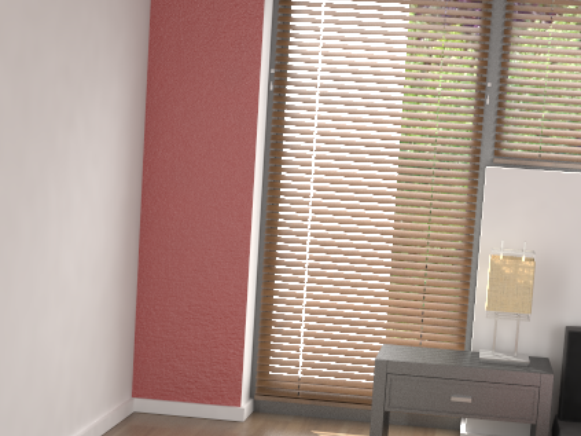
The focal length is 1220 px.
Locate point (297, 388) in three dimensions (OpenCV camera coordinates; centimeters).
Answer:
(3, 78, 554)

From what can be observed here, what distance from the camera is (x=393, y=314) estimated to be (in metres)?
5.52

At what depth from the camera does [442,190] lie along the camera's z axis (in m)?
5.40

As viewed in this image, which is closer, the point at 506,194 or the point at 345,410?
the point at 506,194

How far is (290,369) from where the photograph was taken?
5.56 m

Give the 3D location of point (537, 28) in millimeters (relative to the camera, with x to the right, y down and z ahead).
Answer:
(1073, -821, 5291)

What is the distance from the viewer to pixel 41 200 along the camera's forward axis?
4.22 metres

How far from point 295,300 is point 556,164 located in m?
1.32

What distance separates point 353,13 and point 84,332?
1.85m

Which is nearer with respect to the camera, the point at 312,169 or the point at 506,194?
the point at 506,194

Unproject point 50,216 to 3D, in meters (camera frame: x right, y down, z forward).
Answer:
(-0.84, 0.00, 4.31)

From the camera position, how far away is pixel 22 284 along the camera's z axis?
13.4 ft

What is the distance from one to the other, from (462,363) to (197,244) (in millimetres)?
1341

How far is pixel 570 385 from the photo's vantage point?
16.1 ft

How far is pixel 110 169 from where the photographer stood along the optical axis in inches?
196

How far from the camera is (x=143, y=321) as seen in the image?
546 centimetres

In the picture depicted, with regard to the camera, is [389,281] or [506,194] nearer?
[506,194]

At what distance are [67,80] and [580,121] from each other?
227 centimetres

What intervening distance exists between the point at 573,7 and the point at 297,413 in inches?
86.5

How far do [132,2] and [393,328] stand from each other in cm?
180

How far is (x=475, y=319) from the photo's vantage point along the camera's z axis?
16.8ft
